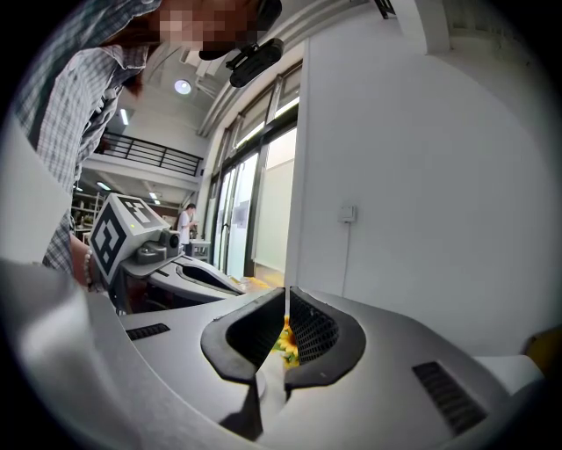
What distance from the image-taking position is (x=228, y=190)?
243.6 centimetres

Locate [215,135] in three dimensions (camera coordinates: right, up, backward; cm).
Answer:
(-222.2, 278.9, -344.3)

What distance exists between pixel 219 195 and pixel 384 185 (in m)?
3.123

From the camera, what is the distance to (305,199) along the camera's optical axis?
2.604ft

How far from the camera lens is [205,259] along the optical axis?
272.9 cm

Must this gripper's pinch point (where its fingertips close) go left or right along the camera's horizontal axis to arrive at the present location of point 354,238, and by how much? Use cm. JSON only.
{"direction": "right", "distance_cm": 32.0}

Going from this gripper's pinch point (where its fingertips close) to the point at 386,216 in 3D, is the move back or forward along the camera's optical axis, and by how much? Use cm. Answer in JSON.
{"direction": "forward", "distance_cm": 37.3}

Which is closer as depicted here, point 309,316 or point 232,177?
point 309,316

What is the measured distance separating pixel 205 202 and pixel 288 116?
3.280 metres

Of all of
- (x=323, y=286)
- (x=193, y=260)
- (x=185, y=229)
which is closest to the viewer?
(x=193, y=260)

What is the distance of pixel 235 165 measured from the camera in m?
2.427

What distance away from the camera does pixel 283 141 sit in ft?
5.104

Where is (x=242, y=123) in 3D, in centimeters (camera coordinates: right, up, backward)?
(-113.2, 263.3, -289.2)

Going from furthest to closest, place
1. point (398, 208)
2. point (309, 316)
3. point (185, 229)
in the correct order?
point (185, 229) → point (398, 208) → point (309, 316)

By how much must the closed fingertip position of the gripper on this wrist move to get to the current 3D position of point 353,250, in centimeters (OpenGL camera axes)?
(31.5, -6.9, -46.0)

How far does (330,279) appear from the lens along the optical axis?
62.0cm

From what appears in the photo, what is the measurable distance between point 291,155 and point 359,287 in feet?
4.613

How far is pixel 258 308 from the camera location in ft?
0.252

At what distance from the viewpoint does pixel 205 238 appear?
130.82 inches

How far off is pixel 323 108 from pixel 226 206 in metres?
2.180

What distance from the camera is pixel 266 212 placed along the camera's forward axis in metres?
1.595

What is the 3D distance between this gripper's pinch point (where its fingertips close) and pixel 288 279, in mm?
734

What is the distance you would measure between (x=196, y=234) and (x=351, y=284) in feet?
11.415

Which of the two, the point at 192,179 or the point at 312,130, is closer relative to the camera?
the point at 312,130

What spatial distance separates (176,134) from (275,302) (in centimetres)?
588.4

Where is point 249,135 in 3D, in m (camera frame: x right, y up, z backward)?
(-0.720, 1.754, -2.301)

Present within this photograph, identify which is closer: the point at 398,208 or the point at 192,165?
the point at 398,208
